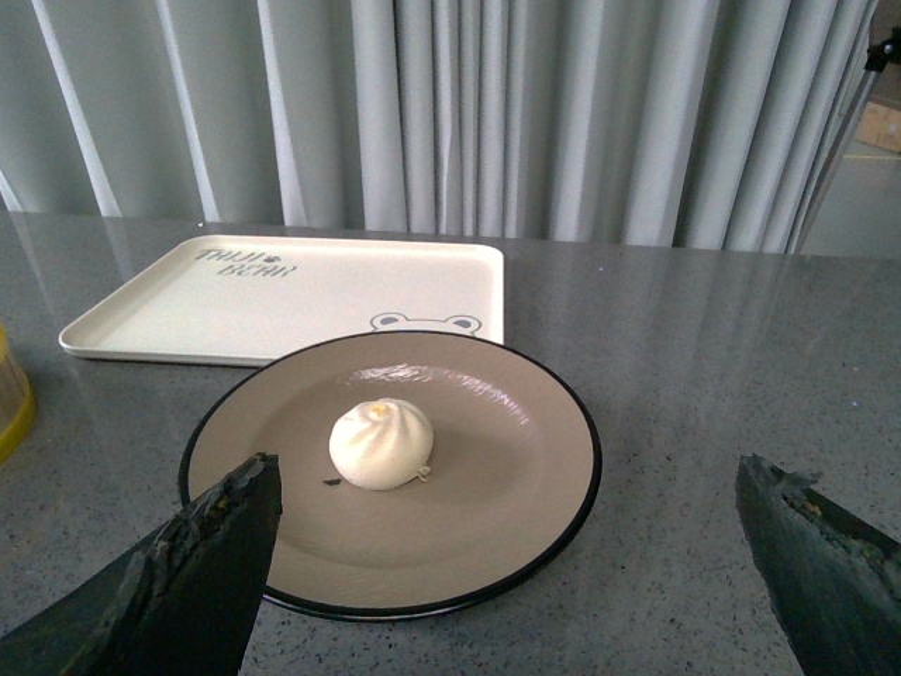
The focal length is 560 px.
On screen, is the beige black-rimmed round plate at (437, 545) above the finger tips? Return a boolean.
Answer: False.
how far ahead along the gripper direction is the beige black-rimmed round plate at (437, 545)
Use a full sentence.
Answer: The forward offset of the beige black-rimmed round plate at (437, 545) from the gripper's fingertips along the gripper's axis is 0.119 metres.
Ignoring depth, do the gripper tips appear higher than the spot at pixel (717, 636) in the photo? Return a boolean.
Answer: True.
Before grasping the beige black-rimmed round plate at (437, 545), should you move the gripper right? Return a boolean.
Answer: False
